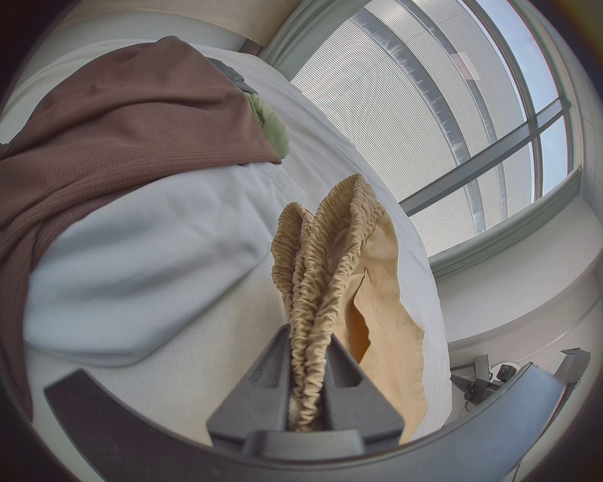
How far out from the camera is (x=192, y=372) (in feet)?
0.247

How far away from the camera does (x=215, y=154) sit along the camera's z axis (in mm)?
113

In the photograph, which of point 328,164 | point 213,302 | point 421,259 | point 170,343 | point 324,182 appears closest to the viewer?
point 170,343

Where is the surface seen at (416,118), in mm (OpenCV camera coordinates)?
(801, -859, 811)

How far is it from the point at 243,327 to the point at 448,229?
1892 mm

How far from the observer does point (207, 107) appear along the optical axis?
0.123 metres

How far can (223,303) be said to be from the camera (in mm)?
114

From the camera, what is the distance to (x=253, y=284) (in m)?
0.137

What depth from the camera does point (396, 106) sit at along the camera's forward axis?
79.3 cm

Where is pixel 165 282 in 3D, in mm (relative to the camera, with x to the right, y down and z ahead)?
(-80, 24, 78)

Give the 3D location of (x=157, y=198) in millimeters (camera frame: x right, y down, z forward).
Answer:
(-85, -26, 75)

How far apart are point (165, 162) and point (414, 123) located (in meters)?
1.401

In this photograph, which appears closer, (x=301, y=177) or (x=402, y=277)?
(x=301, y=177)

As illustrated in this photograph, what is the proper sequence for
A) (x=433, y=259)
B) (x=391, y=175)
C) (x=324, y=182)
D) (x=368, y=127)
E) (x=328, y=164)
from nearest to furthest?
(x=324, y=182)
(x=328, y=164)
(x=368, y=127)
(x=391, y=175)
(x=433, y=259)

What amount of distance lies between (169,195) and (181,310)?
0.072m

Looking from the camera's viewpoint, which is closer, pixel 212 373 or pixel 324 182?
pixel 212 373

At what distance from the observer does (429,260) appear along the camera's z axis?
147.5cm

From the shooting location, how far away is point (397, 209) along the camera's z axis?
0.945 m

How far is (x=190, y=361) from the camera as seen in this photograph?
0.079 m

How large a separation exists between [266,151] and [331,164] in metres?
0.270

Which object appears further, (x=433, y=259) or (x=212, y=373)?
(x=433, y=259)

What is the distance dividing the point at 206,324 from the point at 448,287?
2281 mm

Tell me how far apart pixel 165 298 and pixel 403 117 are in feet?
4.618
